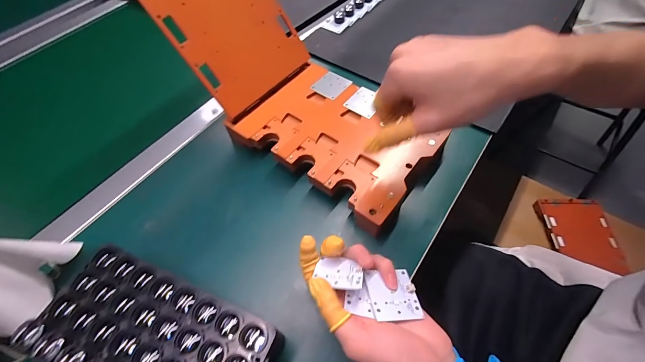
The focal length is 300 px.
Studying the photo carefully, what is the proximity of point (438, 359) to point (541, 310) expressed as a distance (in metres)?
0.278

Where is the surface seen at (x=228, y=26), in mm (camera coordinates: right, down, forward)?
(-119, -196, 381)

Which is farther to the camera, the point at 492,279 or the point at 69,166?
the point at 69,166

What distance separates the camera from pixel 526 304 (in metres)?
0.418

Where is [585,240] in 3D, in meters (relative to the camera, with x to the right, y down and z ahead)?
(0.697, 0.159, 0.800)

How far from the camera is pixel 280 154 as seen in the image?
1.229 ft

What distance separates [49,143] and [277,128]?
1.830 ft

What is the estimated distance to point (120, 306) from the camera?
0.855ft

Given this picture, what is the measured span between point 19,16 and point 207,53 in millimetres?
911

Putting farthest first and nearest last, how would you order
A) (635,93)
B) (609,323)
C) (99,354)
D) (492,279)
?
1. (492,279)
2. (609,323)
3. (635,93)
4. (99,354)

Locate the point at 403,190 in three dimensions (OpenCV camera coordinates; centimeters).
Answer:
(9.1, 1.1, 34.0)

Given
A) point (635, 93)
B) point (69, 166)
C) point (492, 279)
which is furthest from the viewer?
point (69, 166)

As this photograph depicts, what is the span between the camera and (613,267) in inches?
29.98

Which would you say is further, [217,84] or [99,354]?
[217,84]

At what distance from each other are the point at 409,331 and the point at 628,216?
1.383 m

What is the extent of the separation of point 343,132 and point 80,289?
0.318 meters

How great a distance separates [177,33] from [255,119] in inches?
5.08

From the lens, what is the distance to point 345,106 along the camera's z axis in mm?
413

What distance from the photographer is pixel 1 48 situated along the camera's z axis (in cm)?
59.4

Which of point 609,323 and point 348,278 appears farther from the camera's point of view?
point 609,323

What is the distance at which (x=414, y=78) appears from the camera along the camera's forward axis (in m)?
0.232

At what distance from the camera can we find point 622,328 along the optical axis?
35.2cm

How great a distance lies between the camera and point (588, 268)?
45.5 cm
